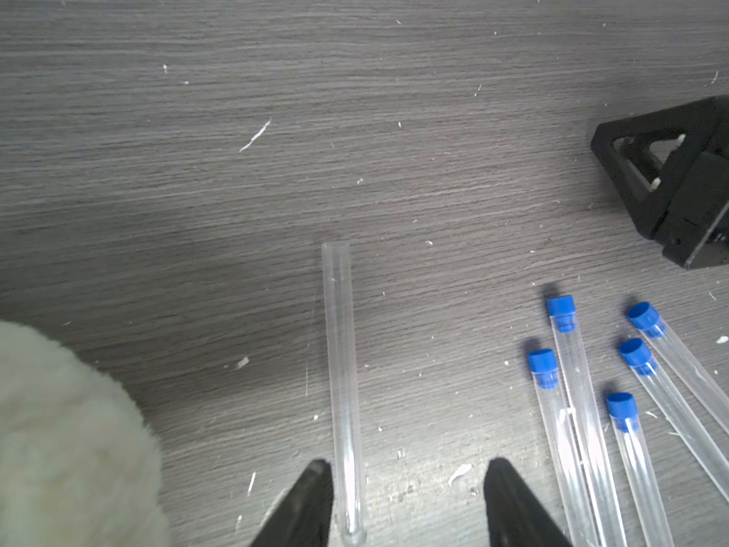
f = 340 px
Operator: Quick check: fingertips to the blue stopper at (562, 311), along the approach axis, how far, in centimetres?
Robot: 11.2 centimetres
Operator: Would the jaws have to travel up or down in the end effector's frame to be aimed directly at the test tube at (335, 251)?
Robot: up
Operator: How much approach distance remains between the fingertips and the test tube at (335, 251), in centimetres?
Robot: 11.6 centimetres
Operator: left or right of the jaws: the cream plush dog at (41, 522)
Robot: left
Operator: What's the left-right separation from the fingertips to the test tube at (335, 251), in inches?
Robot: 1.4 inches to the left
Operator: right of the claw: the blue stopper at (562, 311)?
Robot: yes
